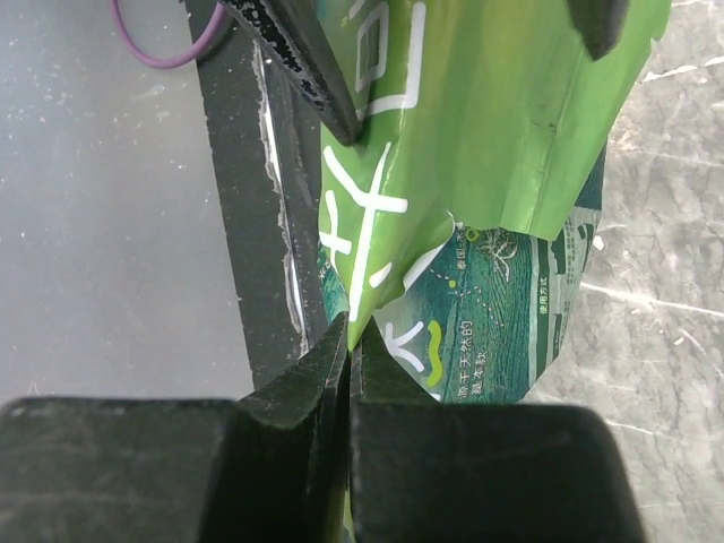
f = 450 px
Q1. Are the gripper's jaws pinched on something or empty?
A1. Pinched on something

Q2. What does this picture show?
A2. A black gripper is pinching bright green plastic packaging with white markings, with a dark green printed package behind it and a grey marbled surface to the right.

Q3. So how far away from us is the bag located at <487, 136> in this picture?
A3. 13.6 centimetres

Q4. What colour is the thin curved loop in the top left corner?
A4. The loop is purple.

